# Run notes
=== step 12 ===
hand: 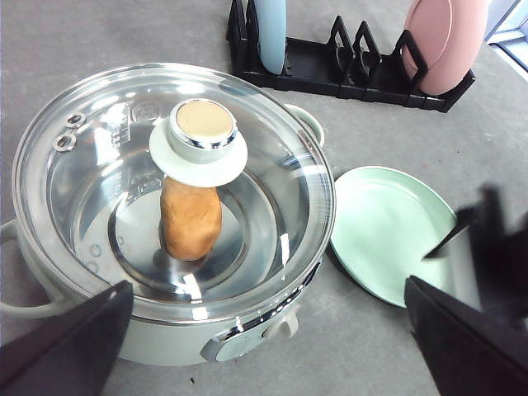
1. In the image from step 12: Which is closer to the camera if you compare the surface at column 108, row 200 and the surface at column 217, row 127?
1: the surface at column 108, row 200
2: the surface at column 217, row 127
2
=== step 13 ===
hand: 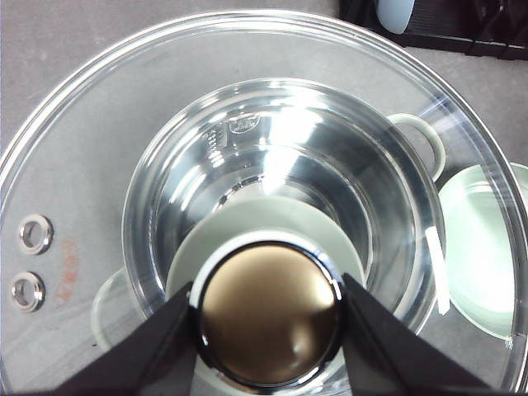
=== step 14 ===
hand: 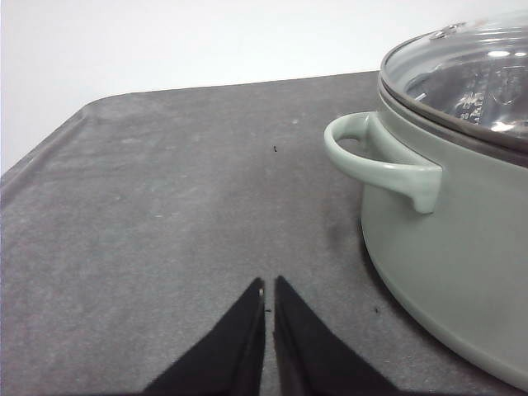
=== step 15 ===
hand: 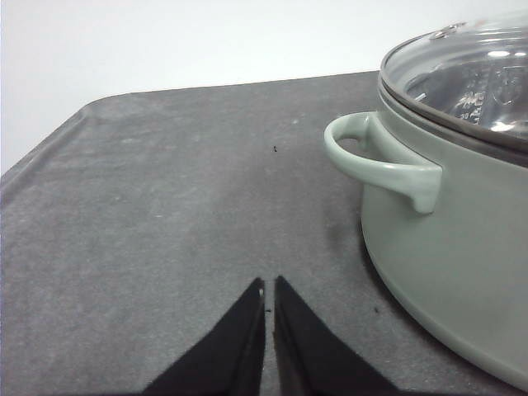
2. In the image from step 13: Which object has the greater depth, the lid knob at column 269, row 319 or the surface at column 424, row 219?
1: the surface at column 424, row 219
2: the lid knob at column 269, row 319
1
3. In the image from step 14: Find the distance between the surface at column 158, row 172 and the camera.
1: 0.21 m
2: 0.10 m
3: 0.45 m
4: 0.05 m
3
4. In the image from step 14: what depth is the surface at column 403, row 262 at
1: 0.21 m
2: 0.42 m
1
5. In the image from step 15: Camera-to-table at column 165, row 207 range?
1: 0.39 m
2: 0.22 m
1
